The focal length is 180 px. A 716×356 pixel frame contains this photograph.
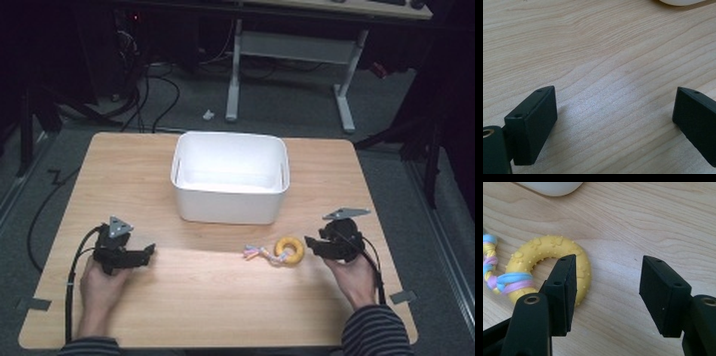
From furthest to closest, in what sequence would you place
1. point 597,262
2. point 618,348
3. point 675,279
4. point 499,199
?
1. point 499,199
2. point 597,262
3. point 618,348
4. point 675,279

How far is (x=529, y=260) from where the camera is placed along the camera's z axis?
0.15 meters

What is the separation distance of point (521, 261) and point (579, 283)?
0.161 feet

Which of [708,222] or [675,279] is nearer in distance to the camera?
[675,279]

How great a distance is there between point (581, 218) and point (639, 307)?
100 mm

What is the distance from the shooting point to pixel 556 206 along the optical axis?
186 millimetres

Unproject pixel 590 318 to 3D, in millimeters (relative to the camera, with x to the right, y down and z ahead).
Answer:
(-7, 40, 150)

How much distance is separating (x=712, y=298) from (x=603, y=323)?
0.09 meters

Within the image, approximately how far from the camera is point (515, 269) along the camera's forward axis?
0.14 m

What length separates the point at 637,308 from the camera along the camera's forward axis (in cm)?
15.4

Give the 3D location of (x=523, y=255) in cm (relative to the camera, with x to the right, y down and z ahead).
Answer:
(-6.1, -1.1, 14.6)

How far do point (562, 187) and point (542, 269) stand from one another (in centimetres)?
8.0

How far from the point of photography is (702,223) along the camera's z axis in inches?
7.22

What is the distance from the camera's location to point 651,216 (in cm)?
18.5

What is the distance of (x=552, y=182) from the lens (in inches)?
6.40

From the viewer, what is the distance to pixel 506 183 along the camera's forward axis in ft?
0.64

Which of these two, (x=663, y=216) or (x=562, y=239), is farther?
(x=663, y=216)

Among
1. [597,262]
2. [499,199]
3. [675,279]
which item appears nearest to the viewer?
[675,279]

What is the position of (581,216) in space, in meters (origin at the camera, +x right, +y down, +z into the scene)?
(-0.018, -0.053, 0.183)

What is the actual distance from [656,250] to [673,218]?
0.134 ft

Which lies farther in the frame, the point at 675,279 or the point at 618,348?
the point at 618,348

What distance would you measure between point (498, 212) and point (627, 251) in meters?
0.14

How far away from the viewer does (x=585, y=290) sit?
0.479ft
